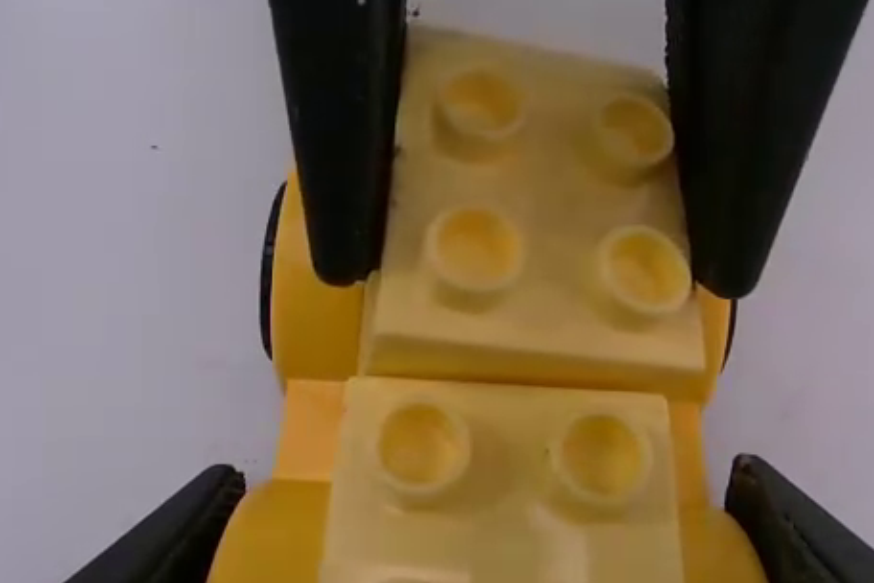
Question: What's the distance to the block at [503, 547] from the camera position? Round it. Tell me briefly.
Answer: Around 0.06 m.

